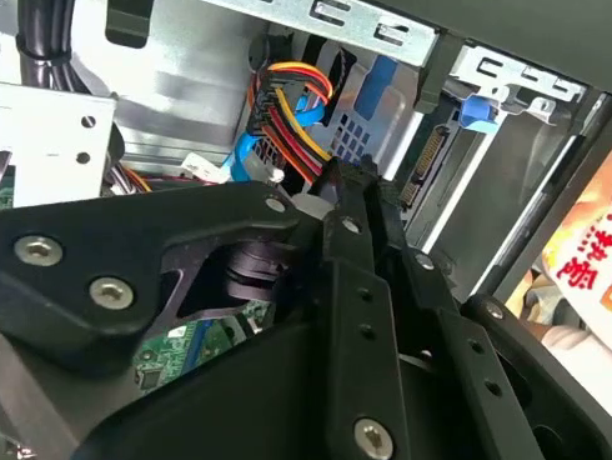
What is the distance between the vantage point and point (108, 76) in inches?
10.93

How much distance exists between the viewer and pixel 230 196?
0.108m

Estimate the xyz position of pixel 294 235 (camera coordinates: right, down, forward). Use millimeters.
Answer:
(-3, 1, 119)

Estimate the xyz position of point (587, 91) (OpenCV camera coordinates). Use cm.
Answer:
(11.9, -5.8, 20.3)

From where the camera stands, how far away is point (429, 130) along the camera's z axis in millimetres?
202

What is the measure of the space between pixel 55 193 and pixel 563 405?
0.130 metres

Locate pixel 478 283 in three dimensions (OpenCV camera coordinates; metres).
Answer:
(0.092, 0.028, 0.260)

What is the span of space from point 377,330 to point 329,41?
0.197 meters

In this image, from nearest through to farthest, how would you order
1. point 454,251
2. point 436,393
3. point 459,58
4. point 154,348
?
point 436,393 → point 459,58 → point 454,251 → point 154,348

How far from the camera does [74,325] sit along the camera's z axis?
6.5 centimetres

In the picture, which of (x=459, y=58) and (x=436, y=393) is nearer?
(x=436, y=393)

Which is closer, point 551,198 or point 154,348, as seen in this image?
point 551,198

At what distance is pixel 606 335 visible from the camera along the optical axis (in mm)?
721

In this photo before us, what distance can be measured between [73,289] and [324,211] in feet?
0.242

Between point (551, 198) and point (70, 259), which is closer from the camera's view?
point (70, 259)

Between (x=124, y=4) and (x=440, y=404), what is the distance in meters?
0.102

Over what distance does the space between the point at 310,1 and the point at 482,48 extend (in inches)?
2.66

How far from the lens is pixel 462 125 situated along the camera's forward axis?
192 mm

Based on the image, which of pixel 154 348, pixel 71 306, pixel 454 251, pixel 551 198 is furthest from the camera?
pixel 154 348

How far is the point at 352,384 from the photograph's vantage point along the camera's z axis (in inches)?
2.74

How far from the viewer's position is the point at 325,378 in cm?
7.1

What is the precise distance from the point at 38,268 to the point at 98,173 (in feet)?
0.233

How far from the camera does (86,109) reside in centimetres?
12.3
